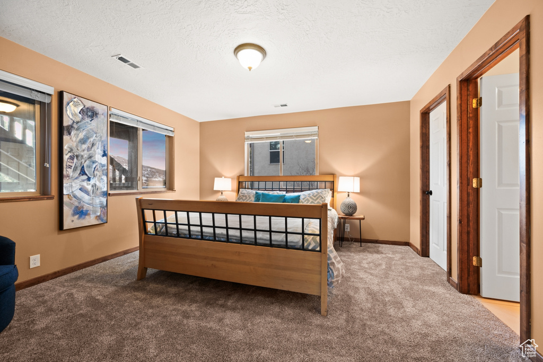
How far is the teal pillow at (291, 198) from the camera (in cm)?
391.8
